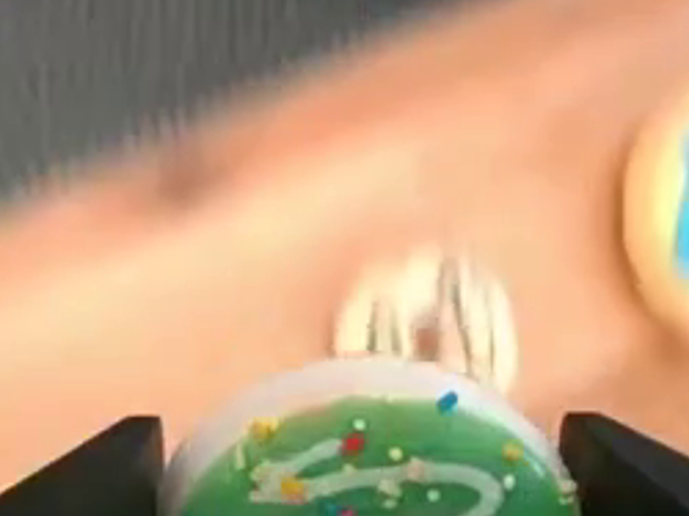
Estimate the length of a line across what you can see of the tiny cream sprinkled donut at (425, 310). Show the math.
Actual size ≈ 4.6 cm
Opposite edges: (353, 294), (512, 329)
Size in the image = sqrt((512 - 353)^2 + (329 - 294)^2) = 163 px
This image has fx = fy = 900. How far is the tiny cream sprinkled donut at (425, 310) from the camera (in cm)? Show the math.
Distance = focal length * actual size / size in the image = 900 * 4.6 / 163 = 25.4 cm
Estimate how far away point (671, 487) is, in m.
0.082
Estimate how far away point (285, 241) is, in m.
0.238
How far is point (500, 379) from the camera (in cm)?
24.7
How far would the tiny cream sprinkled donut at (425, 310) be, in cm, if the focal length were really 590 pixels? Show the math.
Distance = focal length * actual size / size in the image = 590 * 4.6 / 163 = 16.7 cm
